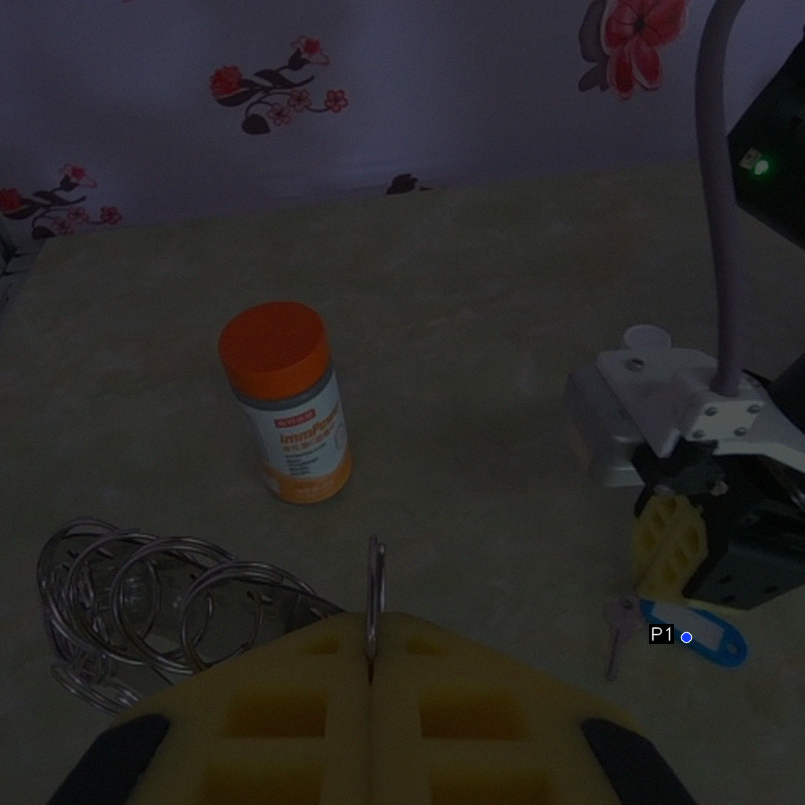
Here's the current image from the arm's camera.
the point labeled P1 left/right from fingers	14 cm right.
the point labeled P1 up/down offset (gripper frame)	16 cm down.
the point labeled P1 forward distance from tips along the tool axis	14 cm.
